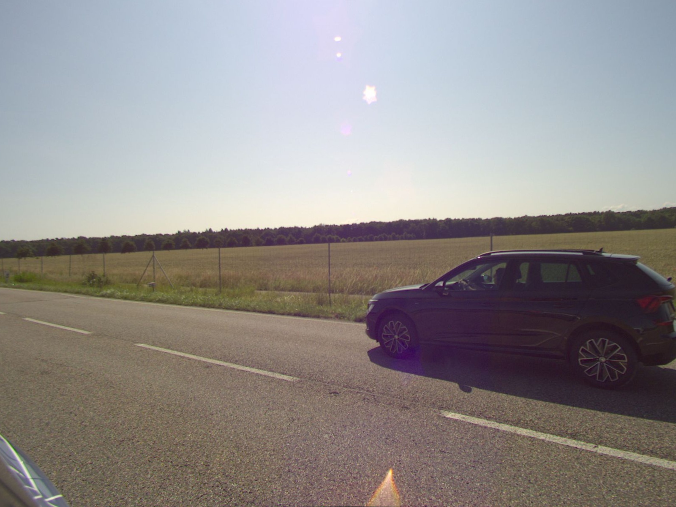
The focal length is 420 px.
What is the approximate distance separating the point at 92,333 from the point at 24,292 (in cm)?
2045

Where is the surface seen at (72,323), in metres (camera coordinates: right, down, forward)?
(-7.64, 1.96, 12.44)

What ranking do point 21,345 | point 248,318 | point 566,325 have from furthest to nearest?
point 248,318 → point 21,345 → point 566,325

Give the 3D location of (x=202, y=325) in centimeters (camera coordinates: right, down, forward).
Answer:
(-346, 179, 1096)

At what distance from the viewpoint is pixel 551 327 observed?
16.0 ft

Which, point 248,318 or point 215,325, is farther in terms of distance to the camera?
point 248,318

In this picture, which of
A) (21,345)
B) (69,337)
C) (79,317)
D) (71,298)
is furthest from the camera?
(71,298)

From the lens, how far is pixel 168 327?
10983 millimetres

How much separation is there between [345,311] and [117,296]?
1442cm

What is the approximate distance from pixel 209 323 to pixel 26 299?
16.8 metres

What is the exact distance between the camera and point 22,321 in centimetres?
1317

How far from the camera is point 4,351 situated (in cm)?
854

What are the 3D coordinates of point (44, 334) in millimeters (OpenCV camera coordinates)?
(-7082, 1891, 10467)

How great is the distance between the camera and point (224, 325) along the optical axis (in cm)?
1111

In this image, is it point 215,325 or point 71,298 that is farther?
point 71,298

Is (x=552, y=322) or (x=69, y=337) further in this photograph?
(x=69, y=337)

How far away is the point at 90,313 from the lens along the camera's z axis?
14.8 meters

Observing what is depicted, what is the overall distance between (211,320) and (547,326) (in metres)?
9.22

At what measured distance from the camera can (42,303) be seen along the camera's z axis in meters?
19.2

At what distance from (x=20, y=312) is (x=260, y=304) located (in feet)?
30.0

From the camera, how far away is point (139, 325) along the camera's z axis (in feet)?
37.0

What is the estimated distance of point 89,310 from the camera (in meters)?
16.0

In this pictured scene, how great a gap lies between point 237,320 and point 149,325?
225 centimetres
